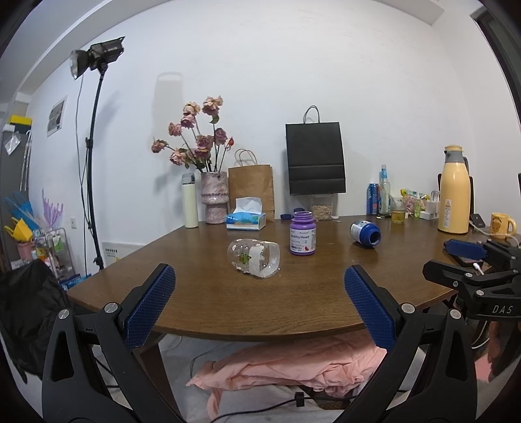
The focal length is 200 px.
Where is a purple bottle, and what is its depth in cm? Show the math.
Position in the image: (302, 228)
Endpoints: (302, 211), (302, 255)
Apparent size = 255 - 211 = 44 px
Physical size ≈ 10.4 cm
Distance = focal length * physical size / apparent size = 200 * 10.4 / 44 = 47.3 cm
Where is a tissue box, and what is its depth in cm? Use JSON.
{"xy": [243, 221], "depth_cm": 75.7}
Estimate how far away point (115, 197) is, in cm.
104.9
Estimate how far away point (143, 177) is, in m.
1.025
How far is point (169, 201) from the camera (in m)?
1.034
